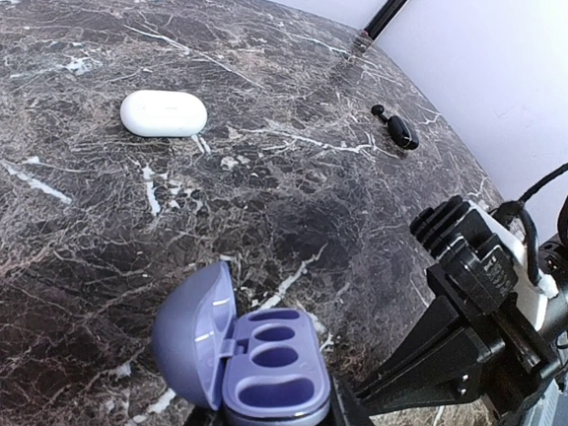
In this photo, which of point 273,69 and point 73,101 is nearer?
point 73,101

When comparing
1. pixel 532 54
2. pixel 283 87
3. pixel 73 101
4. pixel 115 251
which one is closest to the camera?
pixel 115 251

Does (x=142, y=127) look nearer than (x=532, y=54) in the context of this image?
Yes

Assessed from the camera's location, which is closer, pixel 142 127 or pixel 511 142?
pixel 142 127

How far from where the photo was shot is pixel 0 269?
13.0 cm

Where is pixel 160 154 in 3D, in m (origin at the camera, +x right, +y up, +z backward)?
(-0.088, 0.042, -0.228)

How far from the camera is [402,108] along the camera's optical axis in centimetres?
54.8

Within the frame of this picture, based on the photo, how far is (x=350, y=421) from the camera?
0.066 m

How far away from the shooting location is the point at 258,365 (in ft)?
0.268

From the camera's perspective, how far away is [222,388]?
7.4 cm

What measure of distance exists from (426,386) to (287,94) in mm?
317

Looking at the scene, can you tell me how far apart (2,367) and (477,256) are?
0.206 m

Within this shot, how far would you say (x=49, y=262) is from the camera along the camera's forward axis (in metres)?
0.148

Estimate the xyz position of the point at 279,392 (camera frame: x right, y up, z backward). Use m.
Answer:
(-0.001, -0.044, -0.075)

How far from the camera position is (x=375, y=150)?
398mm

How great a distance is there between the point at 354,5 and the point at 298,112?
0.561m

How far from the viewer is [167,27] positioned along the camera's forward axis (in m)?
0.329

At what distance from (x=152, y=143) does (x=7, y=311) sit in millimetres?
151

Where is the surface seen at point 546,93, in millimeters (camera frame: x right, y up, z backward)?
(578, 261, -555)

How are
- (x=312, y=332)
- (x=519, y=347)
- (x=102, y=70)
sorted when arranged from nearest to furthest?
(x=312, y=332) < (x=519, y=347) < (x=102, y=70)

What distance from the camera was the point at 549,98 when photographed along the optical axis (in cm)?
55.2

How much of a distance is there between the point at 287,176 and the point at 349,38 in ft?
1.705

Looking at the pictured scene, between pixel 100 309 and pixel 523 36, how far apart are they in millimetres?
875
